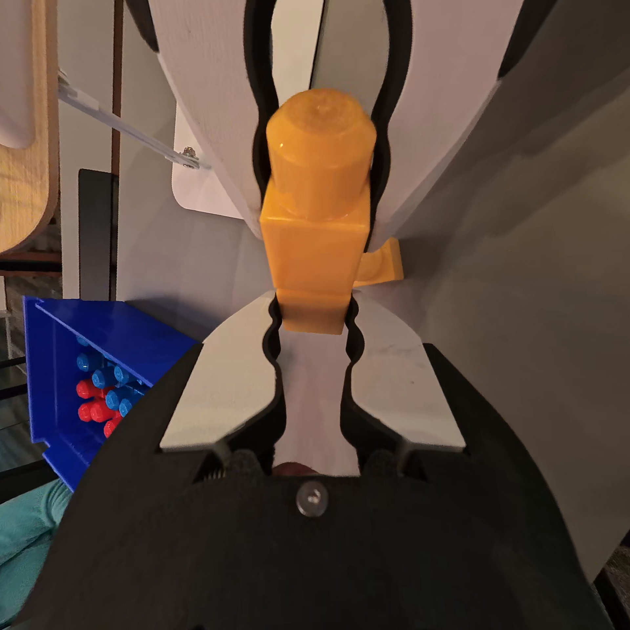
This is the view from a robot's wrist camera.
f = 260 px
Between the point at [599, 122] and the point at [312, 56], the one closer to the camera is the point at [599, 122].
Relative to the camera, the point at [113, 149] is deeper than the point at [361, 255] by 0.279 m.
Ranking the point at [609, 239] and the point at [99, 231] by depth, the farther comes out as the point at [99, 231].
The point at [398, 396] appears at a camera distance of 0.073 m.
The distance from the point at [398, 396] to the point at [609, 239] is 0.178 m.
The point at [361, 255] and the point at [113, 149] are 0.456 m apart.
